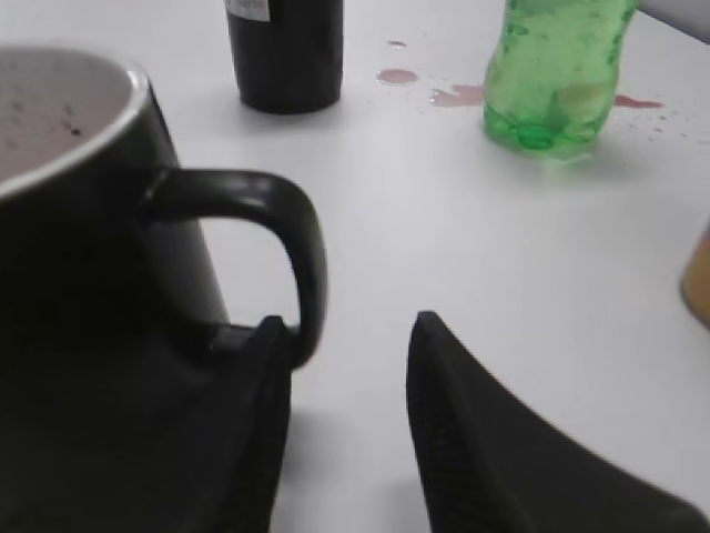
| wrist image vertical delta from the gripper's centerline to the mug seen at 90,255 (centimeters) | up: 3.4 |
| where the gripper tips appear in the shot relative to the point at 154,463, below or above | above |
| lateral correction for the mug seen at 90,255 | left |
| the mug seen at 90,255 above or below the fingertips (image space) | above |
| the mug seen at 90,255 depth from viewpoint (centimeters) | 9.2 |
